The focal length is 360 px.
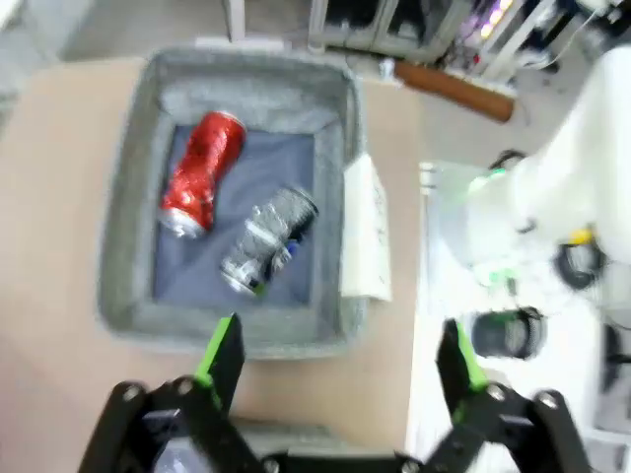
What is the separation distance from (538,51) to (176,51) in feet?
6.940

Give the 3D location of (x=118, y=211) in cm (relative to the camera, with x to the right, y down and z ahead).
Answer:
(-17.6, -2.7, 28.6)

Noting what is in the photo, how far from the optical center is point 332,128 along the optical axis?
39.8 centimetres

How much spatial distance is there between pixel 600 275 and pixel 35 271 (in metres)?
0.957

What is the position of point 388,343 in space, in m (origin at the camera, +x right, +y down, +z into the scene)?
(0.079, 0.109, 0.367)

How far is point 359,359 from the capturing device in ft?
1.178

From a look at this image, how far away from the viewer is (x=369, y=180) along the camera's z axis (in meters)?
0.313

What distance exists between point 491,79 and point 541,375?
162.4 cm

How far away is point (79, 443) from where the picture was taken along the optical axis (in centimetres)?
28.5

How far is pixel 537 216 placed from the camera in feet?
1.229

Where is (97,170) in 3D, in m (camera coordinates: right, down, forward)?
(-0.259, -0.084, 0.364)

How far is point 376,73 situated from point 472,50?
1.691 ft

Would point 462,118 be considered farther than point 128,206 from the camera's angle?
Yes

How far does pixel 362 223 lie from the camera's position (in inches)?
12.17

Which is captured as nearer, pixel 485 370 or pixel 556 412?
pixel 556 412

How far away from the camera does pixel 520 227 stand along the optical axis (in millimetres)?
407

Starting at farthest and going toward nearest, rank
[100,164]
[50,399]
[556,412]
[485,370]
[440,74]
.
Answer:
[440,74], [485,370], [100,164], [50,399], [556,412]

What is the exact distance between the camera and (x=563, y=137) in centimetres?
30.9

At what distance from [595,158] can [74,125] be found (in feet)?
1.955

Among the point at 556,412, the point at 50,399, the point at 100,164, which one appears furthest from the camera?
the point at 100,164

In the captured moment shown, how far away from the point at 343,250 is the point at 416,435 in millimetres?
346

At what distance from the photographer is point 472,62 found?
1.517 metres

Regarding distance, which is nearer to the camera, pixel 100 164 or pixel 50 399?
pixel 50 399
